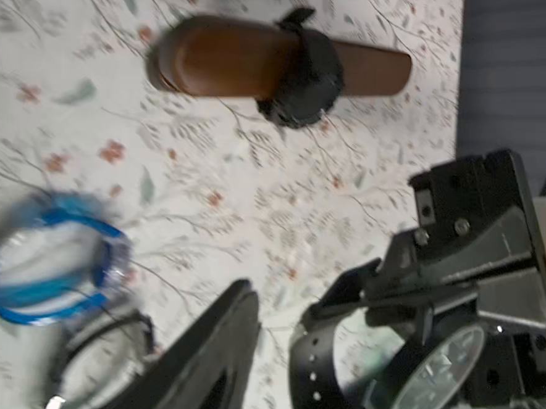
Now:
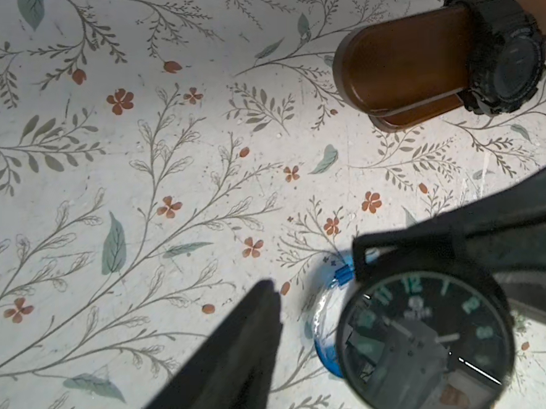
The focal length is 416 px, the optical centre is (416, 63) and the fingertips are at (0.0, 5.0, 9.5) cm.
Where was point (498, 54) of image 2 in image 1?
[308, 86]
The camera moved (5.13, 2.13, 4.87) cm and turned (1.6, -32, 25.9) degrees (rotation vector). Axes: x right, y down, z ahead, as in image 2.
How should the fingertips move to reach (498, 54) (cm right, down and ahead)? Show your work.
Same point in image 1: (308, 86)
Lens distortion: small
Corrected for the turn = (308, 86) rotated by (-1.6, 32, -25.9) degrees = (563, 90)
Disparity in x = 563 − 498 = 65 px
Pixels from centre = 563 − 416 = 147 px
Depth = (focal length × move right − pixels from centre × move ahead) ÷ disparity = (416 × 5.13 − 147 × 4.87) ÷ 65 = (2134.08 − 715.89) ÷ 65 = 1418.19 ÷ 65 = 21.8 cm
Right of the camera = (x − centre x) × depth ÷ focal length = (498 − 416) × 21.8 ÷ 416 = 4.3 cm
Down from the camera = (y − centre y) × depth ÷ focal length = (54 − 63) × 21.8 ÷ 416 = -0.5 cm
From the fingertips = (right, down, depth) − fingertips = (4.3, -0.5, 21.8) − (0.0, 5.0, 9.5) = (4.3, -5.5, 12.3) cm
If I closed now, would that point be between the fingertips? no
